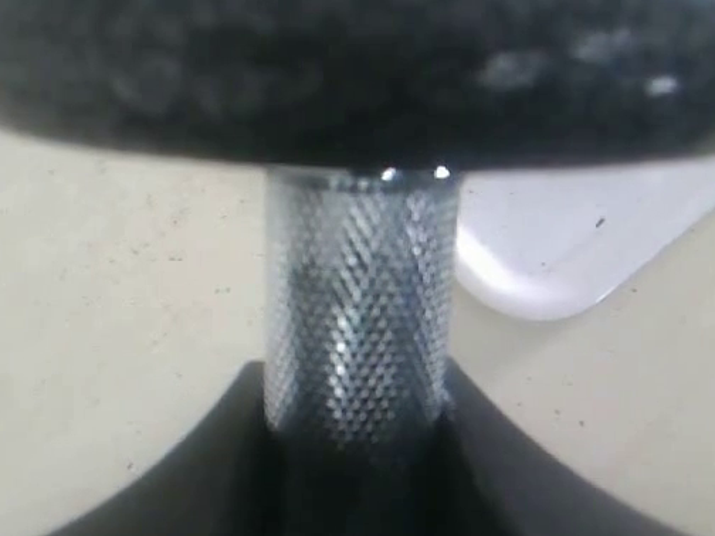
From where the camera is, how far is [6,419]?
244 millimetres

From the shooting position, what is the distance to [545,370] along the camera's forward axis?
0.809ft

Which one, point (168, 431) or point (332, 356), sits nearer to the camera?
point (332, 356)

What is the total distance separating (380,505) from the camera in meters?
0.091

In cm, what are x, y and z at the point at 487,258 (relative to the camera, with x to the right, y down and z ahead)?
(4.9, -0.4, 26.4)

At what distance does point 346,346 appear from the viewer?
0.087m

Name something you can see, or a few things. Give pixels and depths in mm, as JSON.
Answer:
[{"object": "bar", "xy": [359, 311], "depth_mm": 86}]

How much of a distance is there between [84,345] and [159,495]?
0.198 m

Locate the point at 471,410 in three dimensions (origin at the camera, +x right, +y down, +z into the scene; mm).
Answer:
(15, 19, 95)

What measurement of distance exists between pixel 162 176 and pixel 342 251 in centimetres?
21.7

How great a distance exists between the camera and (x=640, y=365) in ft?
0.810

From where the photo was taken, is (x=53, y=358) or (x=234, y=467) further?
(x=53, y=358)

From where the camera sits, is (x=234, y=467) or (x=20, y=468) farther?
(x=20, y=468)

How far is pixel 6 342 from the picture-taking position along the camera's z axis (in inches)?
10.08

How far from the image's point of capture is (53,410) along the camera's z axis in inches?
9.65

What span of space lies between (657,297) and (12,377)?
0.768ft

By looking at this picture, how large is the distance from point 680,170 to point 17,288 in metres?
0.260

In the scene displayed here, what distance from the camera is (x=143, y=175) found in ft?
0.933
